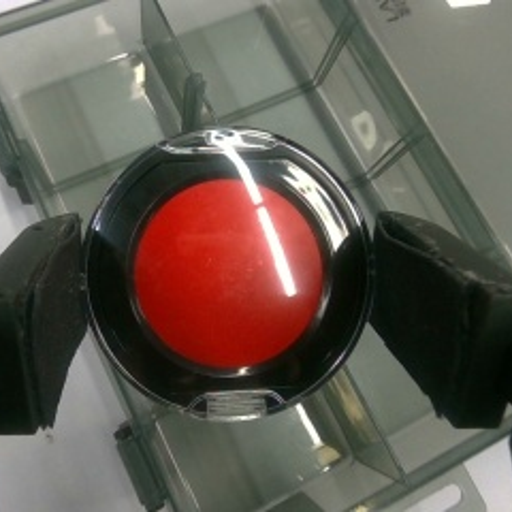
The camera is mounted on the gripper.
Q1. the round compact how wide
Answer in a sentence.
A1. From the image, the width of the round compact is estimated at 2.2 in.

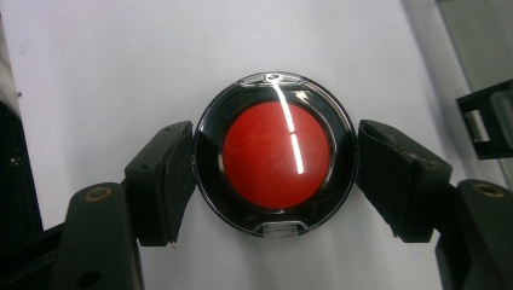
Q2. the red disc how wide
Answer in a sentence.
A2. From the image, the width of the red disc is estimated at 1.4 in.

